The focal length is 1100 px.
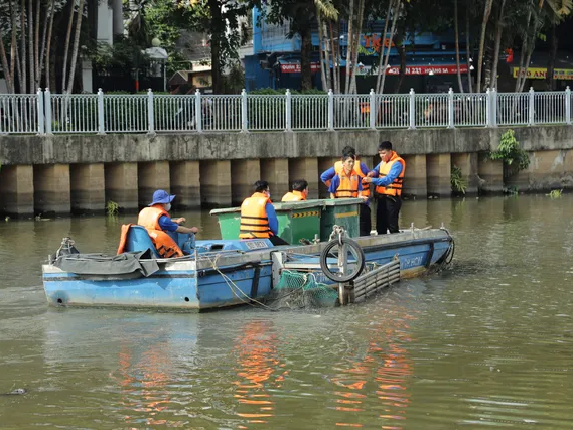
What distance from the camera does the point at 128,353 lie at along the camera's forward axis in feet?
36.4

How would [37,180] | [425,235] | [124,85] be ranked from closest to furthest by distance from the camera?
[425,235] < [37,180] < [124,85]

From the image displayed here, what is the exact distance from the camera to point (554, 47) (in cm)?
3789

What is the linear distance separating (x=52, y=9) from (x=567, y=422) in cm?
2109

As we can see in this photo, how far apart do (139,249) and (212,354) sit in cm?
279

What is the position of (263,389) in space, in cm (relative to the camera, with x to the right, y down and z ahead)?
(-20, 152, 961)

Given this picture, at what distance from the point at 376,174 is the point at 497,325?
5231 millimetres

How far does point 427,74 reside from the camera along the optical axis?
3945 centimetres

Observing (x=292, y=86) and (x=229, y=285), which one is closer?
(x=229, y=285)

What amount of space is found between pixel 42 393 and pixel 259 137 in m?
16.9

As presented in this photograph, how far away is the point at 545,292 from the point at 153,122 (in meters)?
13.1

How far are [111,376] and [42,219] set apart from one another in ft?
47.6

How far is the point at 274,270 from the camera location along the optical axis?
45.2 ft

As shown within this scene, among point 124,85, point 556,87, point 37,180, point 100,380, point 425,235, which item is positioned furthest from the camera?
point 556,87

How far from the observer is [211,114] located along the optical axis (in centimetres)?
2624

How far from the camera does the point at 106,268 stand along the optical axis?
13.0m

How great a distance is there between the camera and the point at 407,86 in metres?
40.5

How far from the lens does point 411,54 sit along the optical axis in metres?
39.4

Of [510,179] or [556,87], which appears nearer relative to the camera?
[510,179]

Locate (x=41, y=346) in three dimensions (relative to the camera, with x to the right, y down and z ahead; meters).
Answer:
(-2.56, 1.38, 11.52)

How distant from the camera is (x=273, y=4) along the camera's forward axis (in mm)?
32873

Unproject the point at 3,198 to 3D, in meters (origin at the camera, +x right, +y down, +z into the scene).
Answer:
(-6.25, -0.36, 24.29)

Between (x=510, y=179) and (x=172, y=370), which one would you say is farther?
(x=510, y=179)
